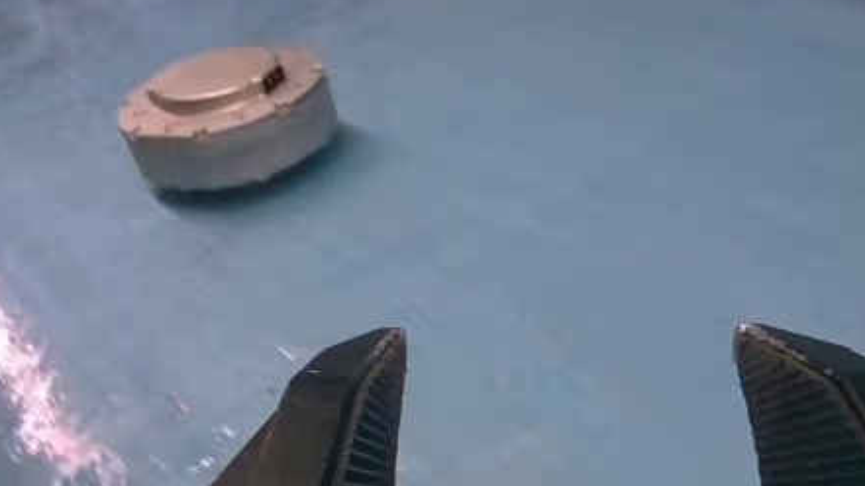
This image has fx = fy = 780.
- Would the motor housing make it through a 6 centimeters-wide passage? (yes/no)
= No.
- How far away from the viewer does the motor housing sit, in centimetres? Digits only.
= 36.8
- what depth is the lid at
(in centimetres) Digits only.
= 38.4
